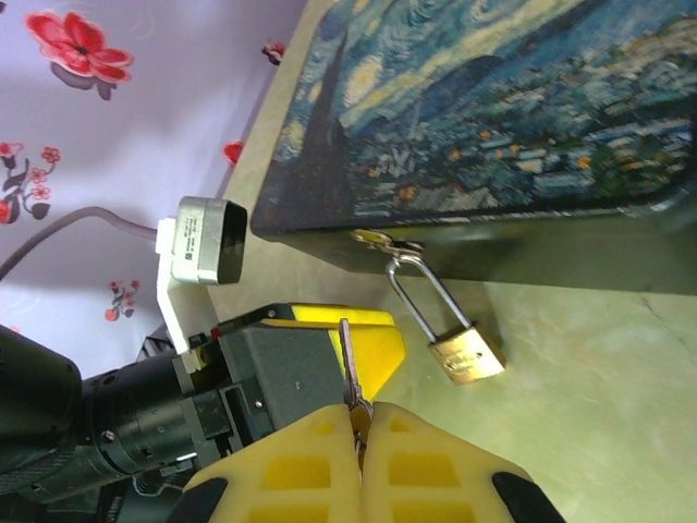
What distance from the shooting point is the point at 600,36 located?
0.130 meters

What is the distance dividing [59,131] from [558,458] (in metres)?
0.656

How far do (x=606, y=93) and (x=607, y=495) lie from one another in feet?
0.481

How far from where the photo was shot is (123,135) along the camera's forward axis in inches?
23.39

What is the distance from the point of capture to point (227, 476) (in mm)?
64

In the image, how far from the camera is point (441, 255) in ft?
0.662

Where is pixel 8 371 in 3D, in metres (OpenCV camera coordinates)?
(-0.131, 0.041, 0.160)

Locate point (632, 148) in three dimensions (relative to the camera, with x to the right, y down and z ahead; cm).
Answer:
(7.5, -3.0, 11.2)

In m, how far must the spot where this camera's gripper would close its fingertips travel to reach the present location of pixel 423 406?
0.157

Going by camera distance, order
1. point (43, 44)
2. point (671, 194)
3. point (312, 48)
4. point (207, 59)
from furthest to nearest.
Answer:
1. point (207, 59)
2. point (43, 44)
3. point (312, 48)
4. point (671, 194)

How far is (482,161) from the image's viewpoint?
0.492 ft

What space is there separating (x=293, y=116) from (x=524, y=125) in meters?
0.187

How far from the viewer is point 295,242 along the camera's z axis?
0.863ft

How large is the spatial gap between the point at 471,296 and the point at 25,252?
596 mm

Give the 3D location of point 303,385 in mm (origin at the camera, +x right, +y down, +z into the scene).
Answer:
(-19, 49, 168)

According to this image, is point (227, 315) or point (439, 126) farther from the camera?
point (227, 315)

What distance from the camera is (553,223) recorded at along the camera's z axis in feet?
0.412

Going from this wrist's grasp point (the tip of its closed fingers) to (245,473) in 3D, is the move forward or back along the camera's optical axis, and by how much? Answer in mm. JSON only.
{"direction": "back", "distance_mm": 28}

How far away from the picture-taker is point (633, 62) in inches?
4.69

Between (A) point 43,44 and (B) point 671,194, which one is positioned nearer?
(B) point 671,194

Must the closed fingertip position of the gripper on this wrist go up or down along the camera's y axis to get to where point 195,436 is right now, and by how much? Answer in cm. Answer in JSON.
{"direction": "down", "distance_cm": 3.6}

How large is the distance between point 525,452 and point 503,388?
30mm

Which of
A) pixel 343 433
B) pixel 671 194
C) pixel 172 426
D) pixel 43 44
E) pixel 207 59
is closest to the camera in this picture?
pixel 343 433

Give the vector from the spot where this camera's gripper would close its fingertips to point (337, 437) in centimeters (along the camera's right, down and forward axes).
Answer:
(-0.4, -0.5, -1.7)

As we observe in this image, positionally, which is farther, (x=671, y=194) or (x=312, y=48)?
(x=312, y=48)

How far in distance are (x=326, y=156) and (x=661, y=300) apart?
0.172 metres

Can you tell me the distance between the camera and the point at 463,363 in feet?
0.683
